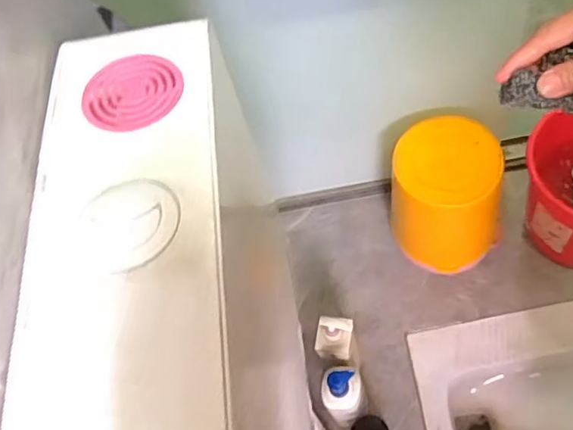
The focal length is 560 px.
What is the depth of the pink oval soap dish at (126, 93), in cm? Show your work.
Edge pixels: (82, 93), (182, 93)
True size ≈ 6.8 cm
Size in pixels = 182 − 82 = 100 px
Depth = focal length × true size / size in pixels = 560 × 6.8 / 100 = 38.1 cm
